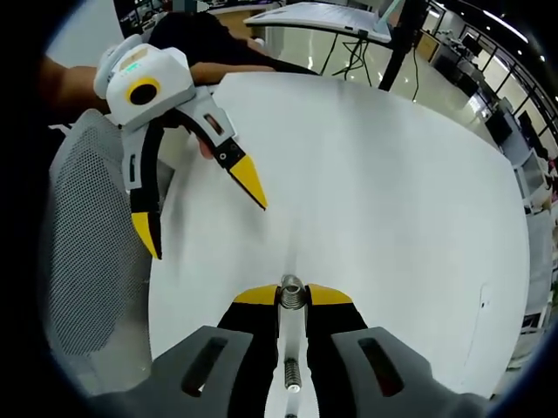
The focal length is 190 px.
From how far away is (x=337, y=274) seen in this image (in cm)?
19.6

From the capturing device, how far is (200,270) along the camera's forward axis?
19.4 centimetres

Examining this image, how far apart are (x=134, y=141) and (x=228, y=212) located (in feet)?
0.46

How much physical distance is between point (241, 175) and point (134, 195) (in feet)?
0.35

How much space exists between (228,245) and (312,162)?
0.15 metres

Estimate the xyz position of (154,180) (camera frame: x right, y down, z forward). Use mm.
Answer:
(-132, -26, 151)

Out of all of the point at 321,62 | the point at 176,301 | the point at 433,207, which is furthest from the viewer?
the point at 321,62

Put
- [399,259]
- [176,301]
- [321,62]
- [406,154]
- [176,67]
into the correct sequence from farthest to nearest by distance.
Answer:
[321,62] > [406,154] > [399,259] > [176,301] > [176,67]

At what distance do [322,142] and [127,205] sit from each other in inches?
12.21

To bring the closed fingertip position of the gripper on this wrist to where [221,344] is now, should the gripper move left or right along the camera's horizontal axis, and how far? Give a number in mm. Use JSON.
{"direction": "left", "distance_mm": 27}

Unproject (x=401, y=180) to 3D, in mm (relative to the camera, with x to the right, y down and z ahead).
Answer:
(179, -39, 244)

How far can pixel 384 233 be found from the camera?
0.704 ft

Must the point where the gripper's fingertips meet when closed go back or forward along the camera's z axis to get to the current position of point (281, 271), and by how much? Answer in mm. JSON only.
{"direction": "forward", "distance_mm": 72}

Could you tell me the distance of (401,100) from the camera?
0.33 meters

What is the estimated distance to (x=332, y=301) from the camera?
0.277ft

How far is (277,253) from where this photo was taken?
0.20 meters

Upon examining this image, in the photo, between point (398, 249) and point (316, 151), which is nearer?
point (398, 249)

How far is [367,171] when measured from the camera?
0.25 m

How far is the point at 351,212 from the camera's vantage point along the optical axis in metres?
0.22

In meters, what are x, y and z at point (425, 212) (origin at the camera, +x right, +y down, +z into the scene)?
(0.218, 0.011, 0.227)

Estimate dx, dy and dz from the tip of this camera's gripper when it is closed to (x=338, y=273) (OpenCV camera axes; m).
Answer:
(0.057, 0.016, 0.071)

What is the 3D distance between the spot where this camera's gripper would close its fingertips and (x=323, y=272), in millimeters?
82

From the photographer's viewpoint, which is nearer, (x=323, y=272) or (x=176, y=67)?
(x=176, y=67)

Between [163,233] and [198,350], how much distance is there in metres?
0.21

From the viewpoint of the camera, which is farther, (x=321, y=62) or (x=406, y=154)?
(x=321, y=62)

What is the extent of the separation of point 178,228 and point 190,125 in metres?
0.13

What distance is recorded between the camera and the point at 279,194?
0.755ft
